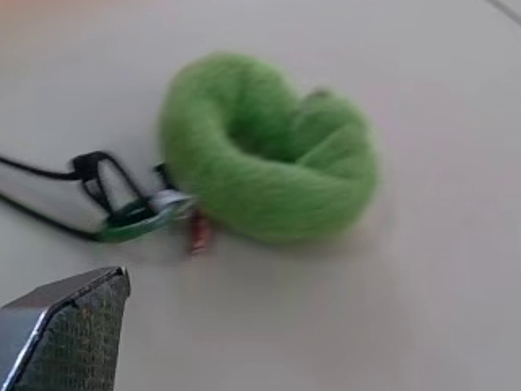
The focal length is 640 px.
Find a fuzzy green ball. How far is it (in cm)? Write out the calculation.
Pixel: (279, 164)
Opposite edges: (162, 108), (368, 199)
Size in the image = √((368 − 162)² + (199 − 108)²) = 225 px
Real size ≈ 6.2 cm
Distance = focal length × real size ÷ size in the image = 640 × 6.2 ÷ 225 = 17.6 cm
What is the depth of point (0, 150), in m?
0.18
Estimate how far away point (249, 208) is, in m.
0.17
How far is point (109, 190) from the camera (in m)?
0.18
